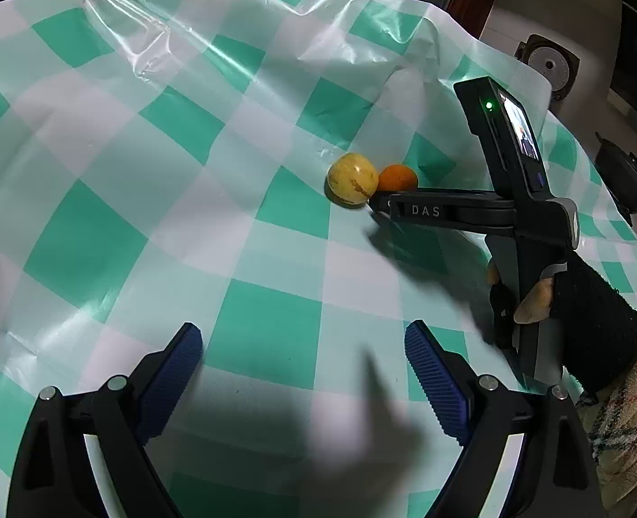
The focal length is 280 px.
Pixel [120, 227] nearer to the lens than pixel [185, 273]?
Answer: Yes
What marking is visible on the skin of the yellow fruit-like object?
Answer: The yellow object has small brownish spots and blemishes on its skin.
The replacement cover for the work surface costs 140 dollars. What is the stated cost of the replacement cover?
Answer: 140 dollars
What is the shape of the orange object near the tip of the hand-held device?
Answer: The orange object is roundish.
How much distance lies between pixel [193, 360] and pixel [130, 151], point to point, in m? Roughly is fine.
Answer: They're about 0.11 m apart.
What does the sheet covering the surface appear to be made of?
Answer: The sheet appears to be made of thin, glossy plastic.
